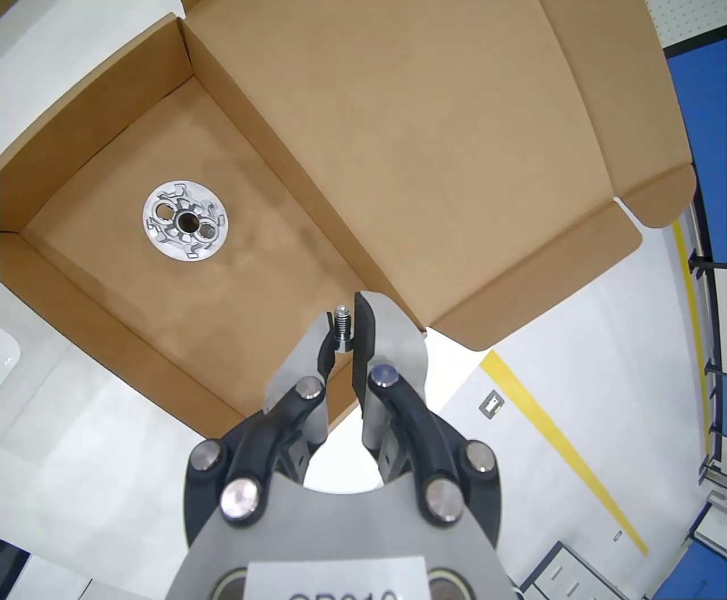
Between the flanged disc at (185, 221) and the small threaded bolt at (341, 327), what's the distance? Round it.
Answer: Best guess: 16 centimeters.
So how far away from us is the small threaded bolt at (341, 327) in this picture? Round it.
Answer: The camera is 12 centimeters from the small threaded bolt at (341, 327).
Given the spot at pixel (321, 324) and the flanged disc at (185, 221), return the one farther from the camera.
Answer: The flanged disc at (185, 221) lies farther out.
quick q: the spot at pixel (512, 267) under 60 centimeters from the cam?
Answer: Yes.
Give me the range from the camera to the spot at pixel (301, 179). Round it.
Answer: Looks like 23 centimeters.
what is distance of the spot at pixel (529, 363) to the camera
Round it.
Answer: That's 117 centimeters.
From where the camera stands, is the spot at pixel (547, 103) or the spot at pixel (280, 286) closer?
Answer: Closer: the spot at pixel (547, 103)
